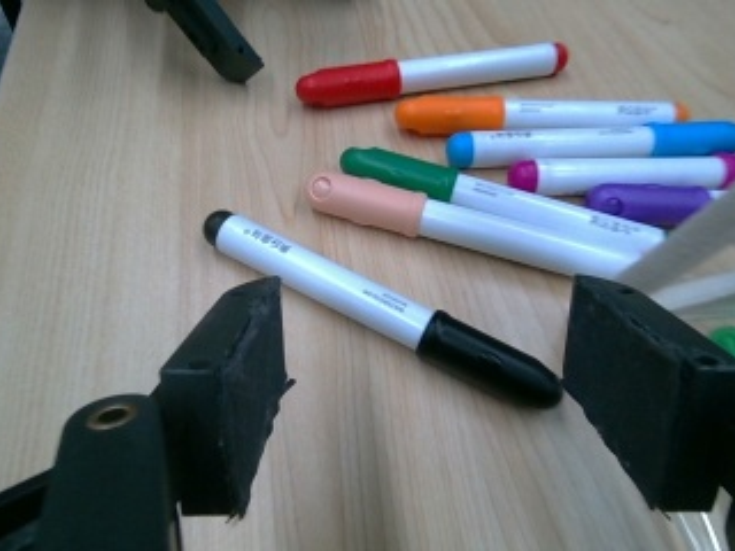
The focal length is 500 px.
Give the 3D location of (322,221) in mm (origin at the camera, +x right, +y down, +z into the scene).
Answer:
(-18, -21, 200)

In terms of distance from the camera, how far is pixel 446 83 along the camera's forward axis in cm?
23.5

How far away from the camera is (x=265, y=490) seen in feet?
0.48

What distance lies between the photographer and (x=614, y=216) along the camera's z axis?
187mm

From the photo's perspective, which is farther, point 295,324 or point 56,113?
point 56,113

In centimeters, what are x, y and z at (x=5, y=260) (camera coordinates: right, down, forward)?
(-13.3, -0.5, 18.6)

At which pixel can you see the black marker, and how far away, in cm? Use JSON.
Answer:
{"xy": [334, 281], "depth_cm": 17.0}

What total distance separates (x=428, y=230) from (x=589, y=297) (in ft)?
0.33

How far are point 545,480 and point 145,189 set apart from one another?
0.18 metres

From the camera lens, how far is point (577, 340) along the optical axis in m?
0.10

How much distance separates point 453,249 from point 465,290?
0.74 inches

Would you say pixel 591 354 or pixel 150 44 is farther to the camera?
pixel 150 44

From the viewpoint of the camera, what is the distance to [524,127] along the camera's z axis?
217 mm

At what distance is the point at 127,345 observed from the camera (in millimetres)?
170

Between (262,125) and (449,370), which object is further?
(262,125)

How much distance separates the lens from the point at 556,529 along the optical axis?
0.14 metres

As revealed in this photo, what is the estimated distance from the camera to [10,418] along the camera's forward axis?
0.513ft

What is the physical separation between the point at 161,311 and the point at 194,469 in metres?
0.12
